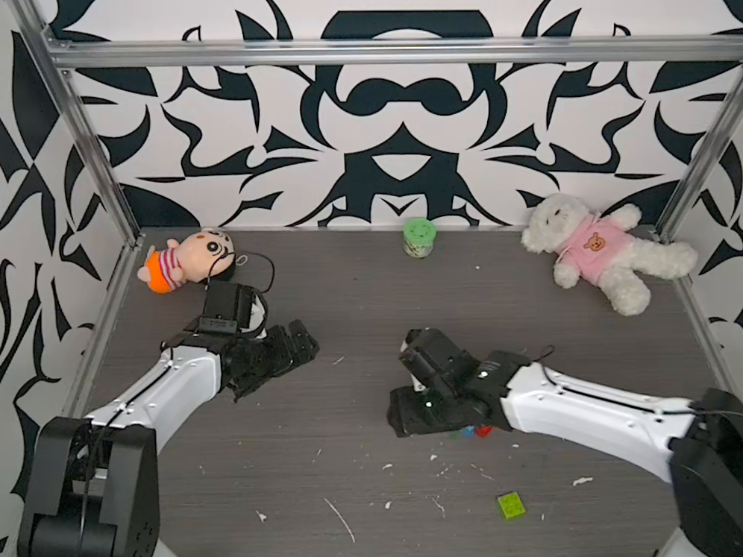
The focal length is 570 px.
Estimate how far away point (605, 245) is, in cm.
108.4
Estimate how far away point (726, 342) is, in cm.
109.2
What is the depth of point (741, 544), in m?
0.453
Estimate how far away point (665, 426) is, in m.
0.494
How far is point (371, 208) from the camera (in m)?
1.219
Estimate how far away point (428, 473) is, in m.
0.894
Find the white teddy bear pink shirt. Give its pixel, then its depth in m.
(598, 250), 1.085 m
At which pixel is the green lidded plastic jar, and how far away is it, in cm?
(419, 233), 115.5 cm
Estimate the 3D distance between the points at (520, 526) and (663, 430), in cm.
42.2
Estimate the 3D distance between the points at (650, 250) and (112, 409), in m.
0.953
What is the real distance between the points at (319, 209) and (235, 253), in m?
0.220
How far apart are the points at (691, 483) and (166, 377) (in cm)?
48.4
